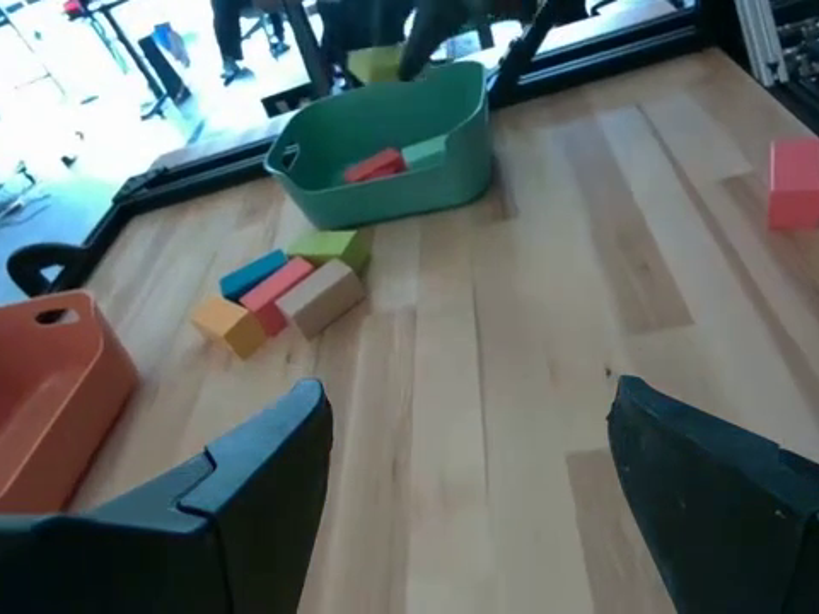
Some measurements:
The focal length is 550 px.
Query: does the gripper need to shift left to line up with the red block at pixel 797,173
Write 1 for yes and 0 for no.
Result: 0
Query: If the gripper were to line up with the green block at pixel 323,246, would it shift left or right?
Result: left
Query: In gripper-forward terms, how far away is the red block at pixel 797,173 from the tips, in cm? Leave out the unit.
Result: 27.0
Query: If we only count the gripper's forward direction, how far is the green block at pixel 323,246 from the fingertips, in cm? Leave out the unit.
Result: 36.7
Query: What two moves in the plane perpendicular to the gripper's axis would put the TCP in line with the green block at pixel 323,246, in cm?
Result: left: 9.2 and down: 5.3
